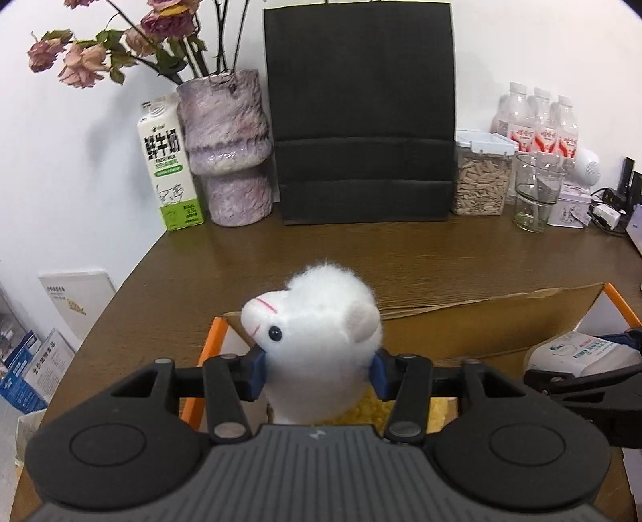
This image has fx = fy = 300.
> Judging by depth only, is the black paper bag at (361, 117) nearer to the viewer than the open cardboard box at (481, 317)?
No.
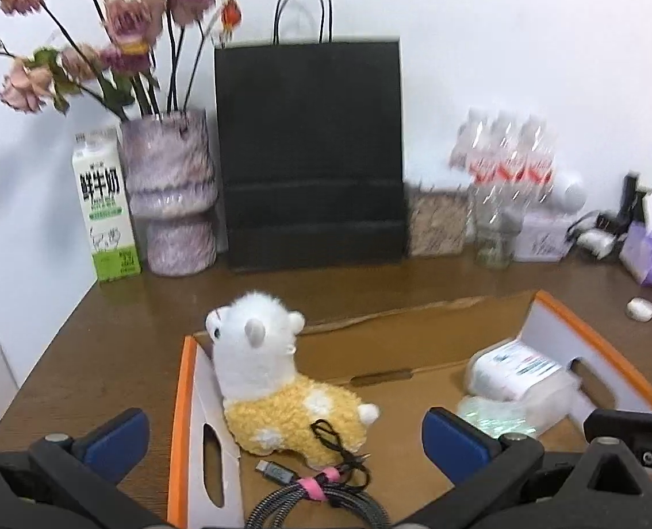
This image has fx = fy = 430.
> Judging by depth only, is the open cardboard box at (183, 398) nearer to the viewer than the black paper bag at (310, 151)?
Yes.
